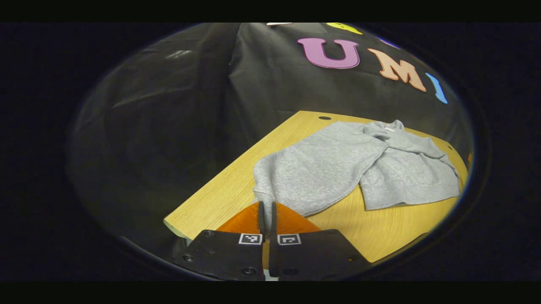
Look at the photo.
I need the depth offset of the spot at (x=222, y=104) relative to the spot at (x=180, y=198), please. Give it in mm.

136 mm

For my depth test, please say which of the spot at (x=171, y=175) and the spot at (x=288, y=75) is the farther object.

the spot at (x=288, y=75)

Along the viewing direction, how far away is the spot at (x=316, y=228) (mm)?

81 mm

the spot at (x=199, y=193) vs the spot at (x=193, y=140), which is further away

the spot at (x=193, y=140)

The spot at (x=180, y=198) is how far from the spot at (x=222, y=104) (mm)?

559 mm

